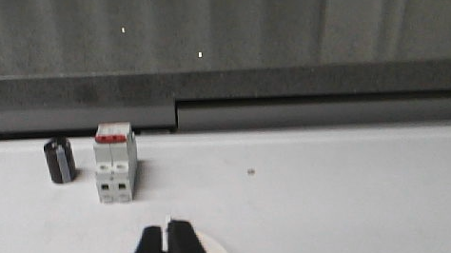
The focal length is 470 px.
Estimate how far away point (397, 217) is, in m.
0.448
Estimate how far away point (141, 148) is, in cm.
58.1
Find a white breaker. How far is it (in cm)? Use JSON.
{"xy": [115, 141], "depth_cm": 47.5}
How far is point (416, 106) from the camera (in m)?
0.575
